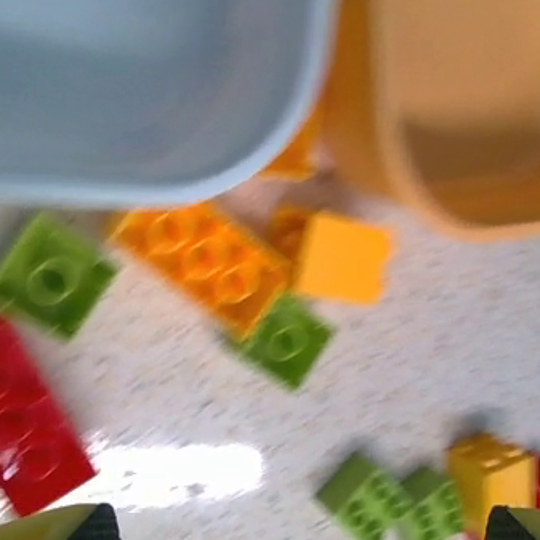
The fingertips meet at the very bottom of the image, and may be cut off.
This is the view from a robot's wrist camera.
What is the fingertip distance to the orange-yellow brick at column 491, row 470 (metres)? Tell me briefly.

My estimate: 0.242m.

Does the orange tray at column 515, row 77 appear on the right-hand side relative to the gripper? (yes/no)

yes

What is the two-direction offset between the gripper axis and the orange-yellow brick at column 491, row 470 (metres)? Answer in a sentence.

The gripper should go 0.094m to the right and 0.140m down.

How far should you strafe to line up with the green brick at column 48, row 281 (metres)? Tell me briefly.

About 0.082m to the left, I think.

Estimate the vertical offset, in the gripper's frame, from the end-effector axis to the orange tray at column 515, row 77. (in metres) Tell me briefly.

Target offset 0.036m up.

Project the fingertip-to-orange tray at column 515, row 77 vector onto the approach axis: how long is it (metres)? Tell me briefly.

Estimated 0.249m.

